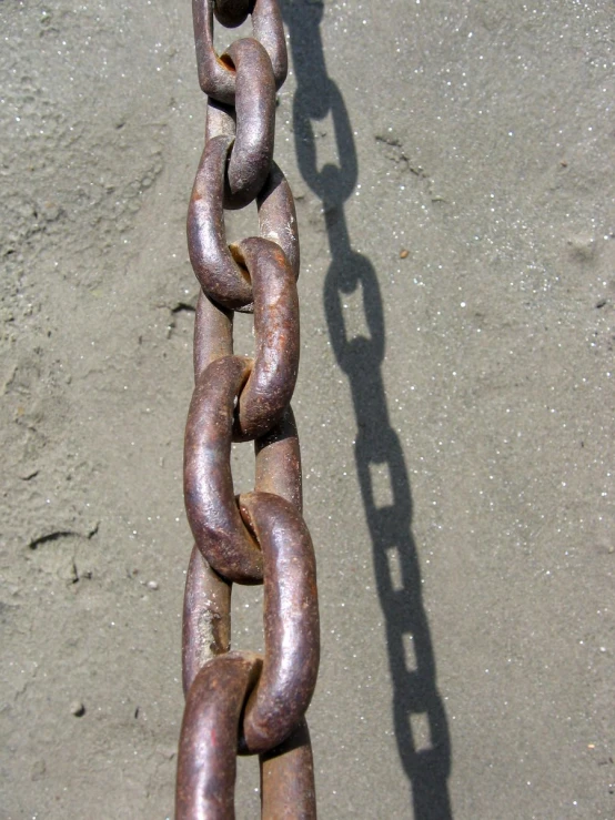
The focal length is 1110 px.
Q: Report the depth value at the weathered steel link near x=282, y=621.
(A) 13.6 centimeters (B) 27.3 centimeters (C) 54.7 centimeters
A: B
Q: If I drew a straight line from the weathered steel link near x=282, y=621 to the point at x=227, y=515, how long would it be?
(A) 3.3 centimeters (B) 1.5 centimeters
A: A
Q: How far into the scene is the point at x=200, y=405, counting from the camera?
(A) 30.3 centimeters (B) 14.9 centimeters
A: A
